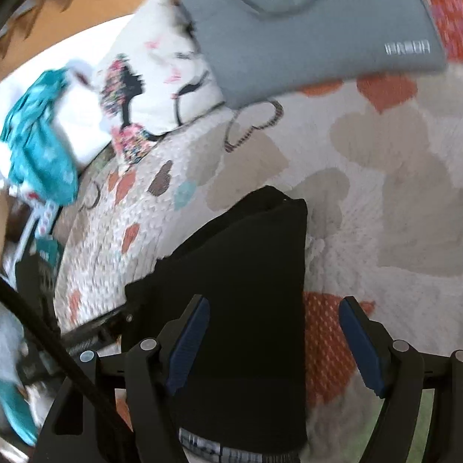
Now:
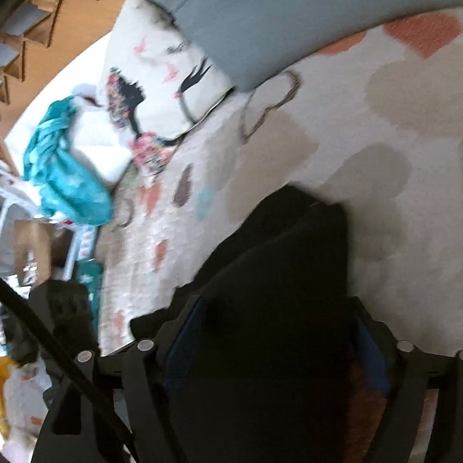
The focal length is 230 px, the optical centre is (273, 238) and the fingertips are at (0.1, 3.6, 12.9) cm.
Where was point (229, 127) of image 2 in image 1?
[214, 135]
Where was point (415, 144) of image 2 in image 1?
[357, 171]
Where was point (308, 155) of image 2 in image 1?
[280, 169]
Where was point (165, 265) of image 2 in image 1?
[136, 245]
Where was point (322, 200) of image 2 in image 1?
[291, 198]
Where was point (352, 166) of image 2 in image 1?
[311, 180]
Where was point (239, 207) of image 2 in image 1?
[222, 199]
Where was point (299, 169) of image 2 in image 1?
[272, 178]
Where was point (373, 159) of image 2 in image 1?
[327, 177]
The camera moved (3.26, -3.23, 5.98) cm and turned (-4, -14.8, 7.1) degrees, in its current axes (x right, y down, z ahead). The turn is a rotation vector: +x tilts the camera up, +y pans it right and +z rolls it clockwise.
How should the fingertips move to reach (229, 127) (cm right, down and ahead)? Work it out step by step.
Match in image 1: (214, 135)
Lens distortion: too large to triangulate
Depth ≈ 29.9 cm
Right of the camera ≈ -6.3 cm
Down from the camera ≈ -15.9 cm
Offset = (right, down, depth) - fingertips = (-6.3, -15.9, 29.9) - (0.1, 3.6, 12.9) = (-6.4, -19.5, 17.0) cm
Between the fingers? no
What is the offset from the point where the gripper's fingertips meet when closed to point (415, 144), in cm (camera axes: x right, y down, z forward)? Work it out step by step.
Match in image 1: (357, 171)
Lens distortion: too large to triangulate
Depth ≈ 11.3 cm
Right of the camera ≈ 8.7 cm
Down from the camera ≈ -5.8 cm
Offset = (right, down, depth) - fingertips = (8.7, -5.8, 11.3) - (0.1, 3.6, 12.9) = (8.6, -9.4, -1.6) cm
Between the fingers? no
